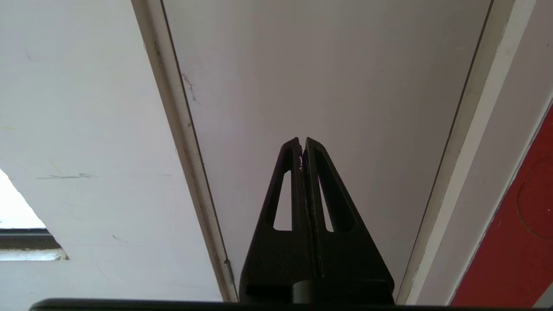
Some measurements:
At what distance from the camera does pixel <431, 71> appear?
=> approximately 48.9cm
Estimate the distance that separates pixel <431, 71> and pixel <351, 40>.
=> approximately 15.4cm
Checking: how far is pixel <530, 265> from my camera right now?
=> approximately 53.0cm
